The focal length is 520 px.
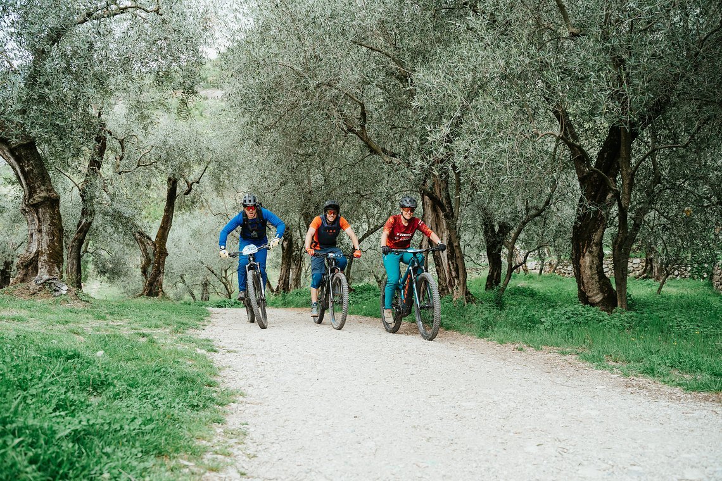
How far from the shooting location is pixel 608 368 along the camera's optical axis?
22.7 ft

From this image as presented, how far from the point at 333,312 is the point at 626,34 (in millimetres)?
7079

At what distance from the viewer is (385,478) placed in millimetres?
3412

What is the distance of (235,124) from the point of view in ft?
59.3

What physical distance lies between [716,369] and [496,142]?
172 inches

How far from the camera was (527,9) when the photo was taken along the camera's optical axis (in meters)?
9.41

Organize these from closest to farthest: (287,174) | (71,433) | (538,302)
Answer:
(71,433)
(538,302)
(287,174)

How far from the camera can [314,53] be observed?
11344mm

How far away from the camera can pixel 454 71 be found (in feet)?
30.9

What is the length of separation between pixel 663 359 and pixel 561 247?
1245 cm

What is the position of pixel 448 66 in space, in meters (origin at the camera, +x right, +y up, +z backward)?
(1.71, 3.39, -10.12)

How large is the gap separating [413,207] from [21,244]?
26.0 metres

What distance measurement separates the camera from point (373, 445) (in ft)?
13.2

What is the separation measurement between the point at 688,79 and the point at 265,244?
8.16m

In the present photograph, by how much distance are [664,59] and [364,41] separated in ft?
19.6

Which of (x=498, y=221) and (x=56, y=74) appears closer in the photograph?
(x=56, y=74)

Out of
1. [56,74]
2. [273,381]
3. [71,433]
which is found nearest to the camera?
[71,433]

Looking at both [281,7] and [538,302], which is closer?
[281,7]

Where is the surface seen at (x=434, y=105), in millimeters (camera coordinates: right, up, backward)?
(1393, 2576, -9922)

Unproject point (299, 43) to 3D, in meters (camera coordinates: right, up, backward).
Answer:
(-1.33, 4.30, -11.35)

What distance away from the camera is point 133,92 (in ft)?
46.5

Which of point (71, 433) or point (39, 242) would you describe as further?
point (39, 242)

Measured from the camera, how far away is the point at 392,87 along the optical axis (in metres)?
12.7
